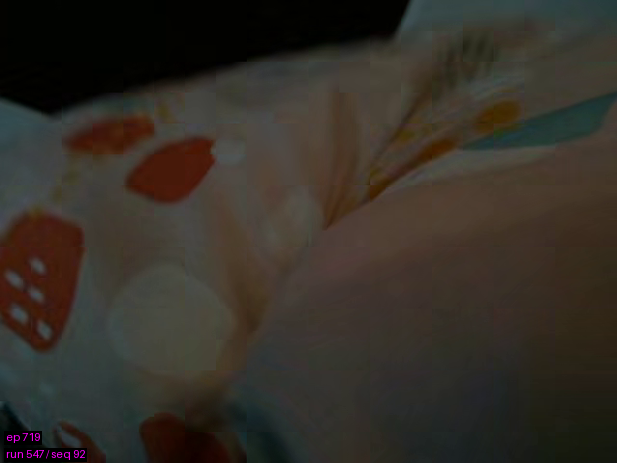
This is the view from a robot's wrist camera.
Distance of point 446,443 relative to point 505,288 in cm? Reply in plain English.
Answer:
It's about 3.5 centimeters.
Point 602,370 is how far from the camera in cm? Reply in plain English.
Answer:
Approximately 7.5 centimeters.
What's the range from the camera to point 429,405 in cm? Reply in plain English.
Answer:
I'd say 8.4 centimeters.
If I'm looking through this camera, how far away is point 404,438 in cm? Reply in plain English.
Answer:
Its depth is about 8.4 centimeters.
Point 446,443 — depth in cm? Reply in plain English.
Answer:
Depth: 8.2 centimeters.
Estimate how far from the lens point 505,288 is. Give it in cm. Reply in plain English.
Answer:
It's 8.6 centimeters away.
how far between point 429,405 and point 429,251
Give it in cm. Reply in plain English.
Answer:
roughly 3.4 centimeters
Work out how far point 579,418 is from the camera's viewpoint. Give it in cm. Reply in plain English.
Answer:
Its depth is about 7.6 centimeters.
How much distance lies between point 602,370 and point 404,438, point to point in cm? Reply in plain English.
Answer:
About 4.1 centimeters, straight-line.
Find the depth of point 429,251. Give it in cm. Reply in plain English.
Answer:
About 9.1 centimeters.
